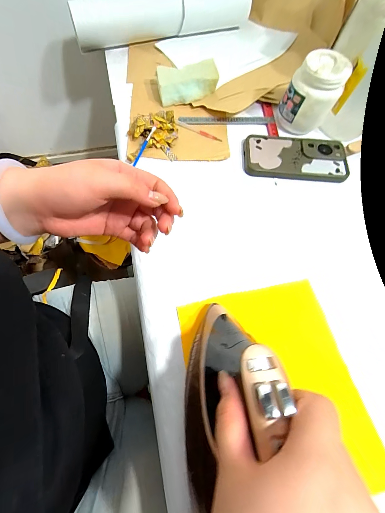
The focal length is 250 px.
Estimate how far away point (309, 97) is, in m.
0.365
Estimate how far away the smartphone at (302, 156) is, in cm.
40.7
